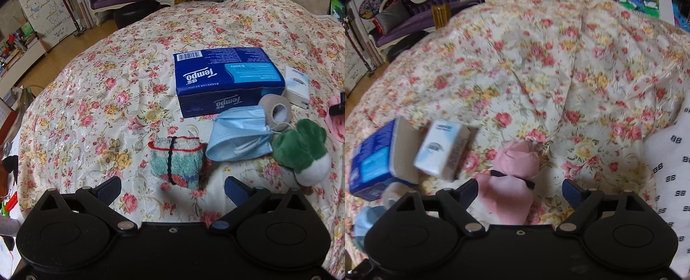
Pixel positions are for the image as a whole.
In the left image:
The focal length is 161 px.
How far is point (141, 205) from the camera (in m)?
0.186
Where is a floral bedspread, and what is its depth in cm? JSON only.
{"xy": [97, 103], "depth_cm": 26.3}
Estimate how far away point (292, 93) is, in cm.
19.2
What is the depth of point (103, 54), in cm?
34.7
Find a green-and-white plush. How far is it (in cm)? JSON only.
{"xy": [303, 150], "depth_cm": 13.1}
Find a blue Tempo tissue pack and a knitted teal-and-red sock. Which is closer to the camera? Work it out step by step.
Blue Tempo tissue pack: at (226, 79), depth ≈ 18.1 cm
Knitted teal-and-red sock: at (176, 161), depth ≈ 15.6 cm
Compare the depths: 15.6 < 18.1
Answer: knitted teal-and-red sock
